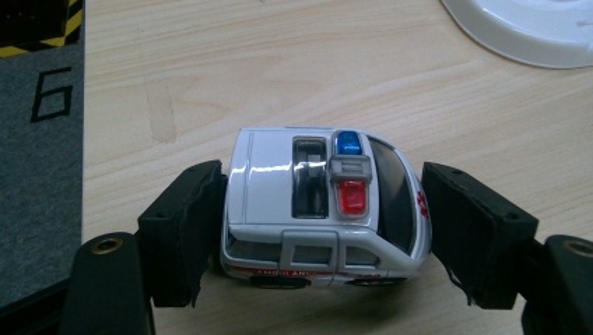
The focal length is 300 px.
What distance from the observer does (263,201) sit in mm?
75

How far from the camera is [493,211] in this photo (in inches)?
2.54

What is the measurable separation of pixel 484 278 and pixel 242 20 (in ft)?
0.500

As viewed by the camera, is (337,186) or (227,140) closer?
(337,186)

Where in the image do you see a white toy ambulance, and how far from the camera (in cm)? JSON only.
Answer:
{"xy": [325, 205], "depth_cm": 7.4}

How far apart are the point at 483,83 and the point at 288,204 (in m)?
0.116

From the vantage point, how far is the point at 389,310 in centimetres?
9.4

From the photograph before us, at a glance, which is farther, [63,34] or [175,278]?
[63,34]

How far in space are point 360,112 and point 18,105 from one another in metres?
1.036

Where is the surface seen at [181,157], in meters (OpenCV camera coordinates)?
(-0.046, -0.004, 0.120)

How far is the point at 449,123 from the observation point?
126 millimetres

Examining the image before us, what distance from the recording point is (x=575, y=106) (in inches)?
5.12

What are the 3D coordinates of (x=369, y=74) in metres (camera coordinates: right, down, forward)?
(0.034, -0.043, 0.139)

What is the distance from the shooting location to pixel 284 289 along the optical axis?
0.096 metres

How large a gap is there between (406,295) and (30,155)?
940 mm

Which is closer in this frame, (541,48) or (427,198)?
(427,198)

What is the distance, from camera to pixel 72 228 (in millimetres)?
649

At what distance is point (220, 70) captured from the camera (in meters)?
0.141
